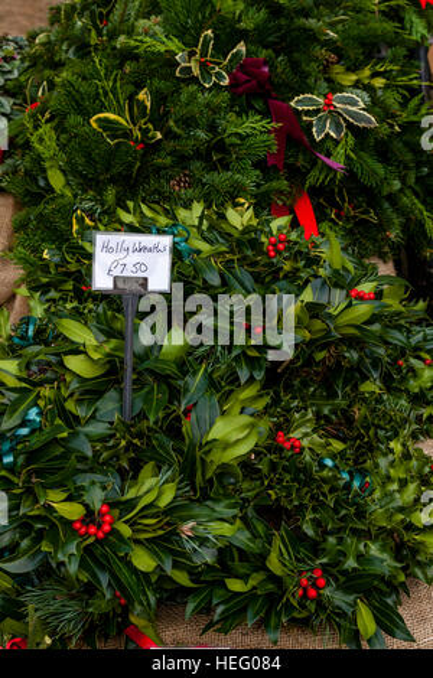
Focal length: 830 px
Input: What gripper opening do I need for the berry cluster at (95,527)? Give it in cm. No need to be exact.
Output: 4 cm
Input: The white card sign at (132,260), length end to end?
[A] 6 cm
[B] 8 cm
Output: B
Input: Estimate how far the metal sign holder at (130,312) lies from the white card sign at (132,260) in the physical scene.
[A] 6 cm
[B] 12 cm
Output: A
